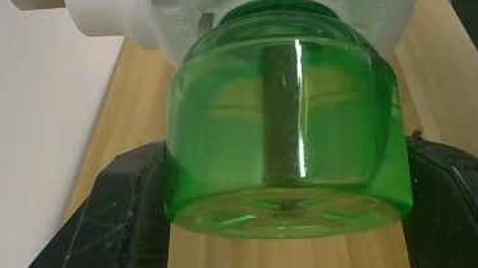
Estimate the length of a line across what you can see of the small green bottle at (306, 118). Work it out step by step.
Real span ≈ 3.8 cm
Endpoints: (169, 118), (400, 118)
Span in the image = 400 - 169 = 231 px
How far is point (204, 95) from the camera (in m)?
0.082
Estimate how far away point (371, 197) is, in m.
0.074
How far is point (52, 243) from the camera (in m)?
0.067
